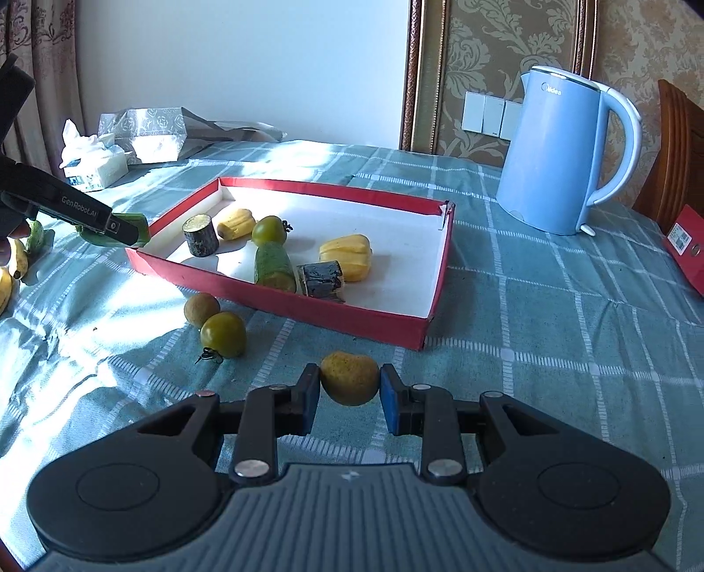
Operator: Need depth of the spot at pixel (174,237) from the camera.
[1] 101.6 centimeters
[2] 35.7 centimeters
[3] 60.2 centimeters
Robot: 2
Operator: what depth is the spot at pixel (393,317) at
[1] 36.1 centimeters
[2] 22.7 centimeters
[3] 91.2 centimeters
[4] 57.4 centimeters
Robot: 2
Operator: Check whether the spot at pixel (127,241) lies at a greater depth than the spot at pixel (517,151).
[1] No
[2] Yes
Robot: 1
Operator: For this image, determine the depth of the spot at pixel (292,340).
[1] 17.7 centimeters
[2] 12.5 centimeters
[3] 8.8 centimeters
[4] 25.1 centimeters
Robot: 4
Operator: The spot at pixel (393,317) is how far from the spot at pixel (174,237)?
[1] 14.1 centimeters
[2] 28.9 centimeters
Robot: 2
